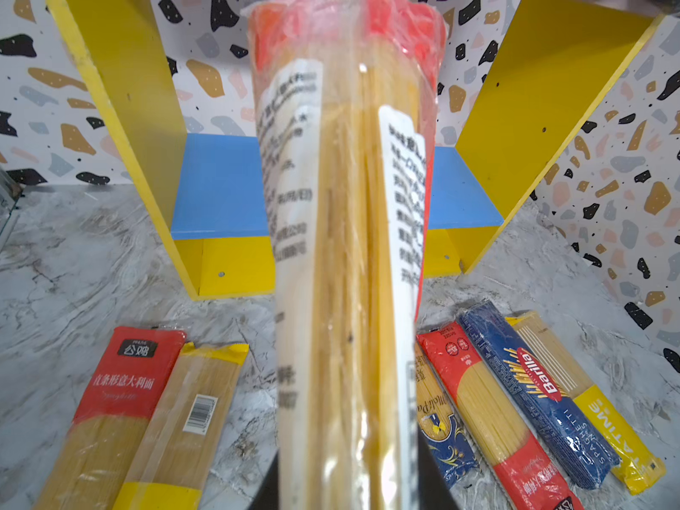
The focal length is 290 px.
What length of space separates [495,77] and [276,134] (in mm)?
538

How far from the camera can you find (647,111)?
0.57 meters

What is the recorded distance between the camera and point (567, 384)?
41.6 cm

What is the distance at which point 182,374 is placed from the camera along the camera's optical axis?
1.187 feet

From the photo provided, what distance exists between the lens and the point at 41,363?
383 millimetres

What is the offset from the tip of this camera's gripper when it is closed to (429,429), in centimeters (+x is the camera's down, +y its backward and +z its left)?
(16.0, -26.7, -11.4)

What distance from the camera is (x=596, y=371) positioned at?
1.550 ft

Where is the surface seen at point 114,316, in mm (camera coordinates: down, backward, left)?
(84, -429, 321)

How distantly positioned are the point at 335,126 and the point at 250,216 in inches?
13.08

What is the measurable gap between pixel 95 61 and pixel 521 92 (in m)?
0.50

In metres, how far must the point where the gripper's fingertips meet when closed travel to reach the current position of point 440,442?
0.34

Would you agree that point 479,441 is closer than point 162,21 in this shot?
Yes

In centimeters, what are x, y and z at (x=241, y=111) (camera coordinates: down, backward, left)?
(-25.1, -56.3, 18.2)

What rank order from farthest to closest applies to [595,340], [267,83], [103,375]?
[595,340] > [103,375] > [267,83]

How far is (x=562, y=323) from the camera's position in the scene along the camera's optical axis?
527 millimetres

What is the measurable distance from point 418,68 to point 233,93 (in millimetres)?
536

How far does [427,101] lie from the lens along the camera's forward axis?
0.317ft

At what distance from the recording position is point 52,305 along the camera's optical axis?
0.43m

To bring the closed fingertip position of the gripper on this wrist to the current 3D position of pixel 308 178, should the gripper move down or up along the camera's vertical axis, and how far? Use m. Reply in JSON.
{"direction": "up", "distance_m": 0.072}

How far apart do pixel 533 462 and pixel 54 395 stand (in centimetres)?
60.6

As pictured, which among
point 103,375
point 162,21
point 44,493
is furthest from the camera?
point 162,21

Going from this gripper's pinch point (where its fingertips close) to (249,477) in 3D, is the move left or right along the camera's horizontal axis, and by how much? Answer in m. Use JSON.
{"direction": "left", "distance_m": 0.110}

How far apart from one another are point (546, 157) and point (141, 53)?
49.8 centimetres

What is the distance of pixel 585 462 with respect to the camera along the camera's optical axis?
1.139 ft

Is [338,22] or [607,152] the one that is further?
[607,152]

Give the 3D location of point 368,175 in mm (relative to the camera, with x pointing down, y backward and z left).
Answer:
(-18, -69, -7)

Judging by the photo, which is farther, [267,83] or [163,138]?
[163,138]
